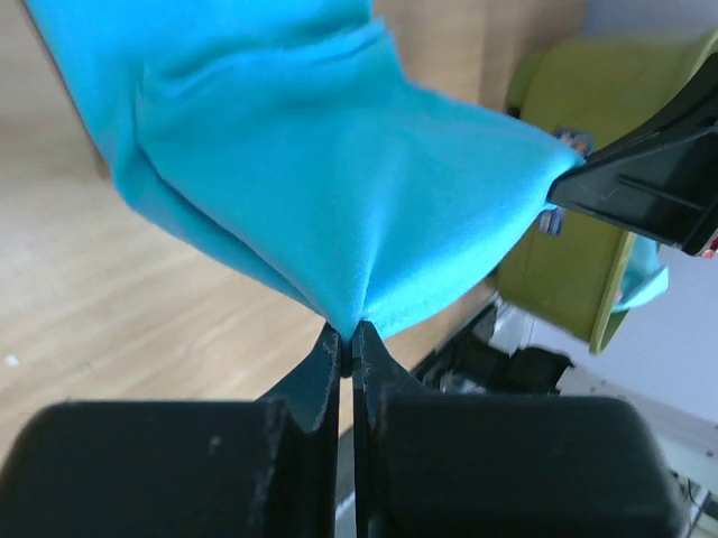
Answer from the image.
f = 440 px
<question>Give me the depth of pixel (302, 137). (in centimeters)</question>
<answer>22 cm</answer>
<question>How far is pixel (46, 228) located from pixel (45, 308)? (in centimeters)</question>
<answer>4 cm</answer>
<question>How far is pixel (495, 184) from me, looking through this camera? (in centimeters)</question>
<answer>20 cm</answer>
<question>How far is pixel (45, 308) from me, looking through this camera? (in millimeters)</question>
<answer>212 mm</answer>
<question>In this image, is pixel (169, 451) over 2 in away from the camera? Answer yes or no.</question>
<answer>No</answer>
